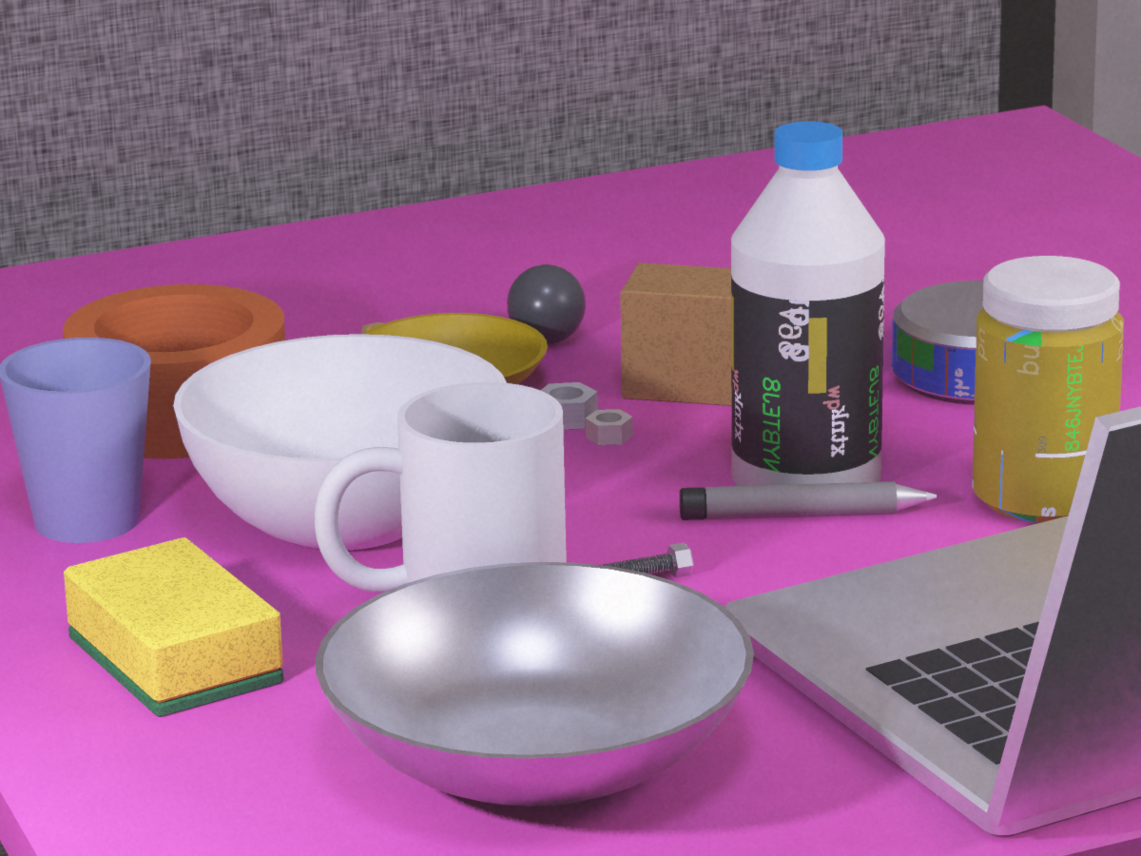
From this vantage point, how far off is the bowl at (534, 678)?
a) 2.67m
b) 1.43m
b)
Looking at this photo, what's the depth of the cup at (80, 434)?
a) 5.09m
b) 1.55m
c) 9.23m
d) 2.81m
b)
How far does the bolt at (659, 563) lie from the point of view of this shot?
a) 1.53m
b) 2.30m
a)
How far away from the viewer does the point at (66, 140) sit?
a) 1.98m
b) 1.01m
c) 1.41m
a)
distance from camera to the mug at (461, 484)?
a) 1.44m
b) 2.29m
a)
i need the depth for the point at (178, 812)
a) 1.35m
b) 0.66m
a)
